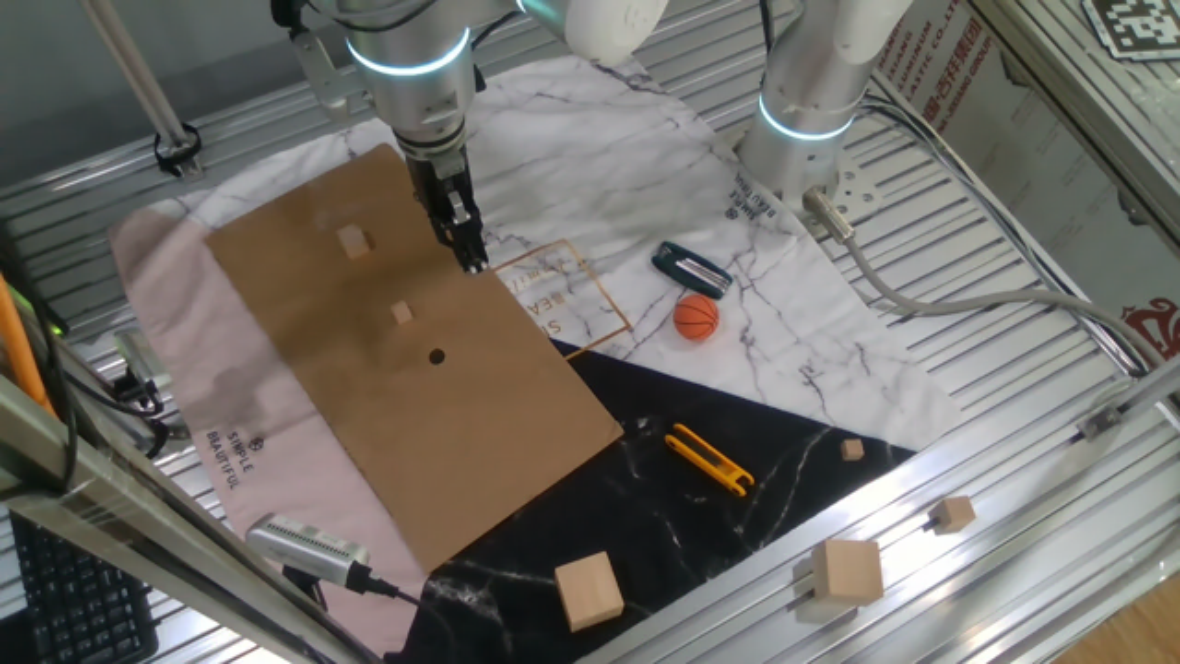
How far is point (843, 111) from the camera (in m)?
1.049
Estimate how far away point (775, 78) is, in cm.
104.5
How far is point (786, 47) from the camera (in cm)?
100.7
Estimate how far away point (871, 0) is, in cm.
87.8
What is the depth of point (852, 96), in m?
1.032
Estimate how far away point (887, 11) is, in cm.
91.2
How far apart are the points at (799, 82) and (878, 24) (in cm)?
11.6
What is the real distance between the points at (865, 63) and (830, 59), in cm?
4.9
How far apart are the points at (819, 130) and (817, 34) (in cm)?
14.5
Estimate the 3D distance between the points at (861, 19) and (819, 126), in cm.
18.0
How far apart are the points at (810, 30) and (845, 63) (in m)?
0.056
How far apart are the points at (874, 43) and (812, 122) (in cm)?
12.7
